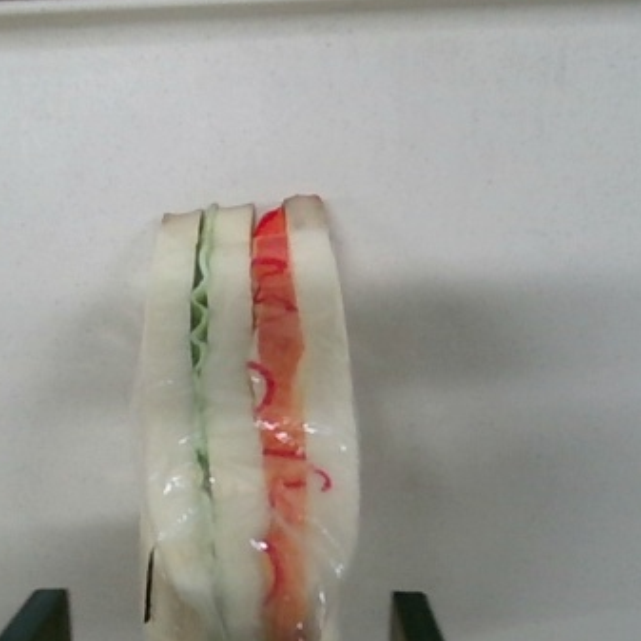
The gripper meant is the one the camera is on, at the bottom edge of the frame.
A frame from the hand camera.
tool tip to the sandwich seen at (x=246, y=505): 2.6 cm.
